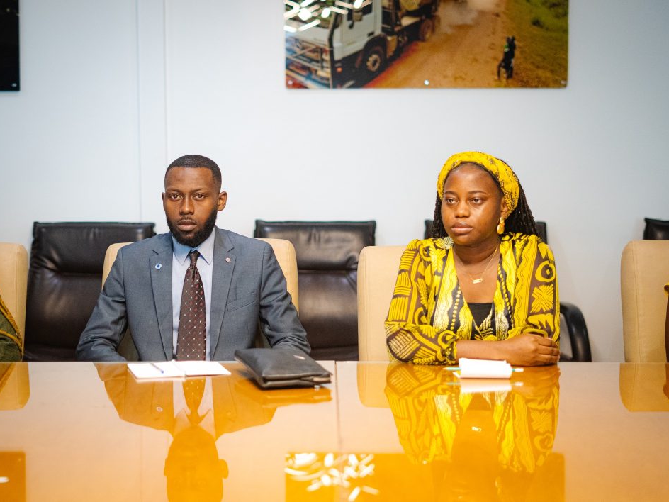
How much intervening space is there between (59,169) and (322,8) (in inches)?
67.4

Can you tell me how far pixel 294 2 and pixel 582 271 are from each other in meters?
2.19

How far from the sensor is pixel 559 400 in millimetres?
1481

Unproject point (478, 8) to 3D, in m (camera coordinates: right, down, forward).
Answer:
(0.79, -1.32, 3.80)

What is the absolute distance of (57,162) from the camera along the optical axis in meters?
3.92

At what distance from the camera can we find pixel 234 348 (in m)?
2.41

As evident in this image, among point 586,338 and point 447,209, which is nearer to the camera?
point 447,209

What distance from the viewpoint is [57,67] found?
3.89 meters

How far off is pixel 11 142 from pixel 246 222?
139 cm

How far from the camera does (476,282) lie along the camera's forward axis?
87.7 inches

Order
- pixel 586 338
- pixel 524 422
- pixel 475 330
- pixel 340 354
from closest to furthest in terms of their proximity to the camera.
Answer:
pixel 524 422 < pixel 475 330 < pixel 586 338 < pixel 340 354

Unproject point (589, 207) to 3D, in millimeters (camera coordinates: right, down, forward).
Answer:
(1430, -244, 3884)

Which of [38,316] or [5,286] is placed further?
[38,316]

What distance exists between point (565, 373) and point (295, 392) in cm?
70

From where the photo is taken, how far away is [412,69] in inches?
151

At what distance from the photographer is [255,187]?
3905 mm

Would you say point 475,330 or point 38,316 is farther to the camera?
point 38,316

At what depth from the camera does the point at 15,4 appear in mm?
3851

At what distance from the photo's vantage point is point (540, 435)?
1.22 m

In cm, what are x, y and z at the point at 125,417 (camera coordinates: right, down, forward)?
(-39, 32, 132)

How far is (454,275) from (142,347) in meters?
1.07

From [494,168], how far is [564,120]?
181 centimetres

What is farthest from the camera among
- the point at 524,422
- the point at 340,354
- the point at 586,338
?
the point at 340,354
